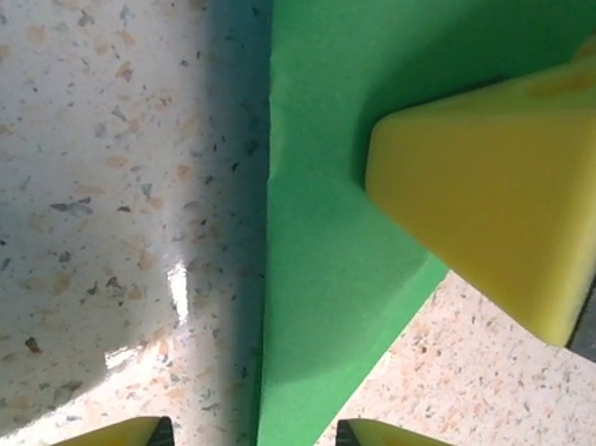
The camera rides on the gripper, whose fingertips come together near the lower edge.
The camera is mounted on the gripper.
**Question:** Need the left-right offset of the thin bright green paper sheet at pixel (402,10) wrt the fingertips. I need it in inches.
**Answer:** Right 0.9 inches

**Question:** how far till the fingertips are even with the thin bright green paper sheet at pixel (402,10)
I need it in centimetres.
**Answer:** ~2.7 centimetres

